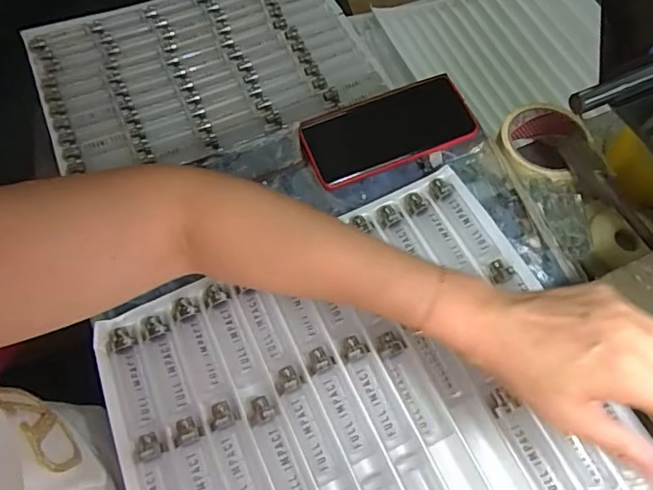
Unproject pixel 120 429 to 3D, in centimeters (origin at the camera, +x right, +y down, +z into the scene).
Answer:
(-15.0, 13.5, 39.0)

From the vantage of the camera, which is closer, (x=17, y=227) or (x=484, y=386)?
(x=17, y=227)

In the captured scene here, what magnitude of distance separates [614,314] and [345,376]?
0.196 meters

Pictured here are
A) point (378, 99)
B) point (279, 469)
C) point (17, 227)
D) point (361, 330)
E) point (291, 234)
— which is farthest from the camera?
point (378, 99)

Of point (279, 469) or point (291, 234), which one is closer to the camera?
point (291, 234)

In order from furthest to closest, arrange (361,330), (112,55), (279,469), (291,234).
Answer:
1. (112,55)
2. (361,330)
3. (279,469)
4. (291,234)

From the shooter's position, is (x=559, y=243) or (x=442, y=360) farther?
(x=559, y=243)

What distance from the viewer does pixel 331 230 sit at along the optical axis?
0.979ft

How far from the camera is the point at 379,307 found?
293 millimetres

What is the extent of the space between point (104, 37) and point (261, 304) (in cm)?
59.4

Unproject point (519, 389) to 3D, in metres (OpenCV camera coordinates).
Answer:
(0.101, 0.075, 0.268)

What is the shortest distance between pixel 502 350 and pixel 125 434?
0.279m

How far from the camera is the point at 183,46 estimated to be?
76.6 centimetres

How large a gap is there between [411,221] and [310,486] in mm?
219

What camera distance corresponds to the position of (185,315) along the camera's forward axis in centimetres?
41.4

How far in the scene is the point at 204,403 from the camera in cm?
39.5

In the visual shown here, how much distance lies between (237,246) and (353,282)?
0.232ft

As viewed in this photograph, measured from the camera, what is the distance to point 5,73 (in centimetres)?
169.5

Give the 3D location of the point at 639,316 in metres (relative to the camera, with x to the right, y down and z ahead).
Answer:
(0.159, 0.036, 0.256)

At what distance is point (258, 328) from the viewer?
405mm

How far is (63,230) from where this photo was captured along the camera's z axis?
244 mm

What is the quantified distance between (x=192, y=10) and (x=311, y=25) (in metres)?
0.194

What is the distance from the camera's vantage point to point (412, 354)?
0.392 meters
